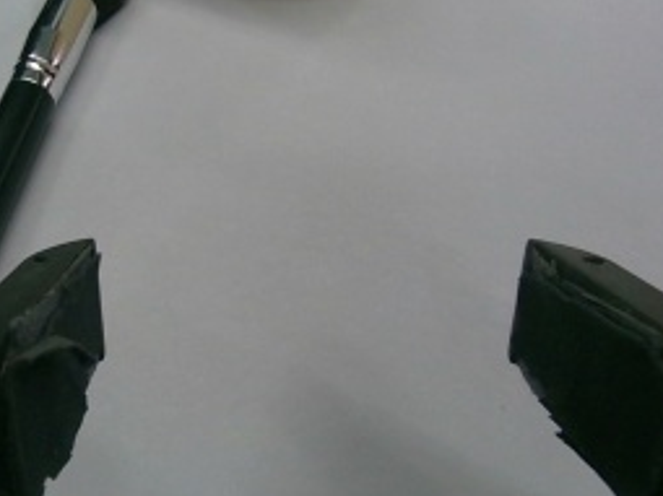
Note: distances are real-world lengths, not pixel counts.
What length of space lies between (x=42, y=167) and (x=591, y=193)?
0.179 meters

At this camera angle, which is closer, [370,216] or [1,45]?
[370,216]

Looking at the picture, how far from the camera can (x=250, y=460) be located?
0.136m

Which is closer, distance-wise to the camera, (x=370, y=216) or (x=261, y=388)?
(x=261, y=388)

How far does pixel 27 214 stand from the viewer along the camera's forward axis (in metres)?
0.169

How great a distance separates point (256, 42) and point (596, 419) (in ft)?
0.606

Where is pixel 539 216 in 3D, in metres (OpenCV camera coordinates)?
(0.063, -0.010, 0.184)

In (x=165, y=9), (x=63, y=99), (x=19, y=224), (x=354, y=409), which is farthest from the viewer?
(x=165, y=9)

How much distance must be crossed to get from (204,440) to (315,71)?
0.140m

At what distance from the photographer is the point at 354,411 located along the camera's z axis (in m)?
0.146

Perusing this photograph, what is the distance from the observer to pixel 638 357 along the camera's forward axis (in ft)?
0.249

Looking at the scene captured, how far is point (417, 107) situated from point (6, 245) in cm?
14.6

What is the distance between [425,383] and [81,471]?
90mm

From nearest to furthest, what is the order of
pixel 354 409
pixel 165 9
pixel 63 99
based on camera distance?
pixel 354 409 < pixel 63 99 < pixel 165 9

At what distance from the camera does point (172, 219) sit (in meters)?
0.172

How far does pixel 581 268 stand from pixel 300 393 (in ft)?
0.263

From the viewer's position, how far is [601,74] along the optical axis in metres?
0.223

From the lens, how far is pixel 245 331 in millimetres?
154

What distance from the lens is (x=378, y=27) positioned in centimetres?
23.1

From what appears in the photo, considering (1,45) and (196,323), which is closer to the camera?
(196,323)

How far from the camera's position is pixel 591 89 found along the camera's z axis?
0.218 m

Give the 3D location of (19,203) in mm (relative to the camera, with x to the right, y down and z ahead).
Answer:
(-101, -14, 171)

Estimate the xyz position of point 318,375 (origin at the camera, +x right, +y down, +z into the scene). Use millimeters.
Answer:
(-4, 34, 150)
